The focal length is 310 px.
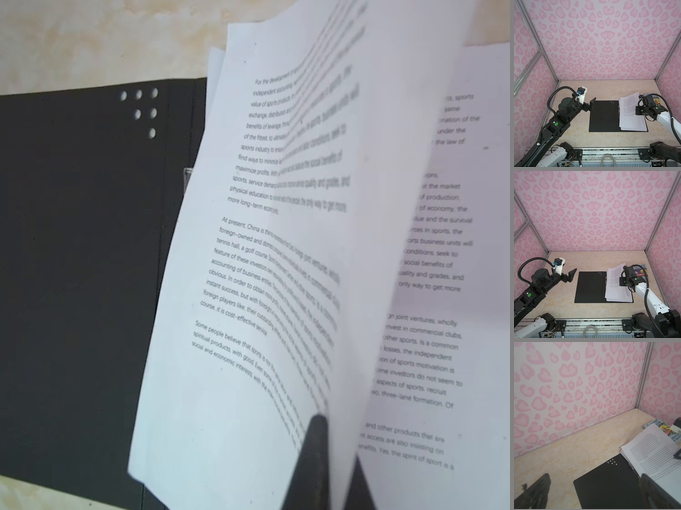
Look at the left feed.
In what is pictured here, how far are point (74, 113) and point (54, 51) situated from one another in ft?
0.198

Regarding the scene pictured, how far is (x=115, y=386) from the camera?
26.7 cm

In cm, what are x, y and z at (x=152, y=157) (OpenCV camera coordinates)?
(-7.5, -7.0, 26.2)

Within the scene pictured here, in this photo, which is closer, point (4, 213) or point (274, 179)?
point (274, 179)

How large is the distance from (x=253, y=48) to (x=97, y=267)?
0.199m

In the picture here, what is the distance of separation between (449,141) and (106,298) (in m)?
0.273

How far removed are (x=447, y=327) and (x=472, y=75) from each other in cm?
14.7

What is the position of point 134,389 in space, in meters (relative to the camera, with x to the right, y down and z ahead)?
(-0.087, 0.096, 0.259)

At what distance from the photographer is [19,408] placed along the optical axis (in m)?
0.308

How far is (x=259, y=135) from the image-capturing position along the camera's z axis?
0.707 feet

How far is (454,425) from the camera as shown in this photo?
16.0 cm

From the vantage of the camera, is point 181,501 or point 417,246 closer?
point 417,246

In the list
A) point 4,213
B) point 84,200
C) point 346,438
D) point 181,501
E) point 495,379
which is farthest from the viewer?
point 4,213

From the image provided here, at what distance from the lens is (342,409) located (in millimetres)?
84

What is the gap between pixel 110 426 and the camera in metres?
0.267

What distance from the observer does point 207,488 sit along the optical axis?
21.8 centimetres

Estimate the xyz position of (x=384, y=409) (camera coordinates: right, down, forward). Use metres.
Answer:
(0.081, 0.092, 0.179)

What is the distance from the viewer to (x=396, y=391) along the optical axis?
176mm

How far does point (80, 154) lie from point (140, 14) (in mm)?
118

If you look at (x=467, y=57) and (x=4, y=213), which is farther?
(x=4, y=213)

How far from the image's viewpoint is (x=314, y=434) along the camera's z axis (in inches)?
3.17

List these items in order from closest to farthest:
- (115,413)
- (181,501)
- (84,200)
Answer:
(181,501) < (115,413) < (84,200)
